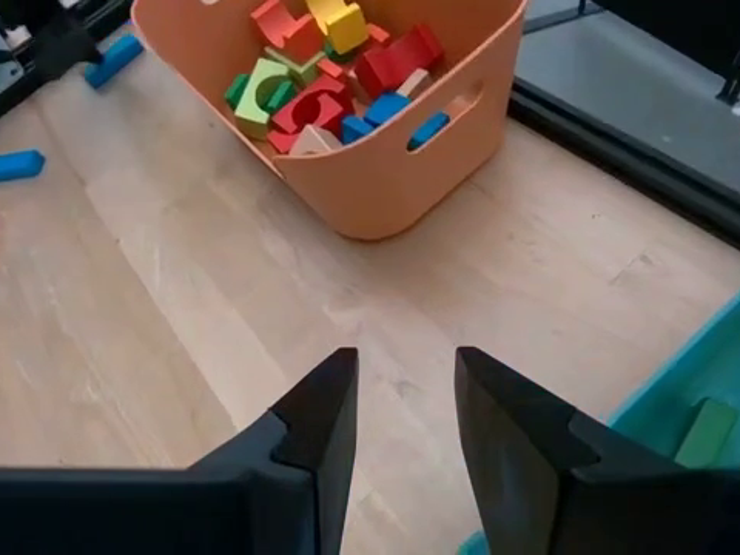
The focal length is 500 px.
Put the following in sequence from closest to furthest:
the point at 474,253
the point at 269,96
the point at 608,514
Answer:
the point at 608,514
the point at 474,253
the point at 269,96

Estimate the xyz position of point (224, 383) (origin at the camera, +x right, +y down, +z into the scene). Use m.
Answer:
(-0.101, 0.073, 0.344)

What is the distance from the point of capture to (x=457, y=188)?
0.367 m

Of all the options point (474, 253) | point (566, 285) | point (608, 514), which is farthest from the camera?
point (474, 253)

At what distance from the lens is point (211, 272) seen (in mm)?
391

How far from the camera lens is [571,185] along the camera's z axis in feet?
1.130

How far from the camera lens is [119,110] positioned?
523mm

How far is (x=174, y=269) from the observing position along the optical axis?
40.2cm

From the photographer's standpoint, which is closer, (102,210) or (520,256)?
(520,256)

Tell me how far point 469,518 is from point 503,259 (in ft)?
0.523

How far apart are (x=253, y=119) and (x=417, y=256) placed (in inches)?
7.21

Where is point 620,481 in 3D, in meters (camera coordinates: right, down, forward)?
(0.025, 0.020, 0.050)

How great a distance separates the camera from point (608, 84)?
4.536 feet

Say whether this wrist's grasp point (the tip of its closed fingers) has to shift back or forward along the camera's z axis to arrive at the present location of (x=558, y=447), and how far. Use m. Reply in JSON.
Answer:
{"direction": "back", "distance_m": 0.046}

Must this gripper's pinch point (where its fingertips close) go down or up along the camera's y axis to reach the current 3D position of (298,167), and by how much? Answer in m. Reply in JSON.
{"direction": "up", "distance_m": 0.079}

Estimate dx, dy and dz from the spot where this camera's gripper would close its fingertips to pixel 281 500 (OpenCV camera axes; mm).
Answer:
(-16, 2, -63)

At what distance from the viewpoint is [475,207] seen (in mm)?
356

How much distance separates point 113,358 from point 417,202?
0.847ft

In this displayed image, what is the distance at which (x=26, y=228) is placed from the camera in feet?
1.557

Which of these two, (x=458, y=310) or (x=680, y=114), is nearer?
(x=458, y=310)

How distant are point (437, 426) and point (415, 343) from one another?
0.177 feet

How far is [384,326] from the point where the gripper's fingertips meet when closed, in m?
0.224

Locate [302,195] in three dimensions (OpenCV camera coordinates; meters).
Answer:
(-0.043, -0.053, 0.321)

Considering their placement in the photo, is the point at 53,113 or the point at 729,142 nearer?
the point at 53,113

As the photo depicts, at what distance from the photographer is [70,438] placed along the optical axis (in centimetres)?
35.4

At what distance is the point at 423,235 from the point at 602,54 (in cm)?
138.5

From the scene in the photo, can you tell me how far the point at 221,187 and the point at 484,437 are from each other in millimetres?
390
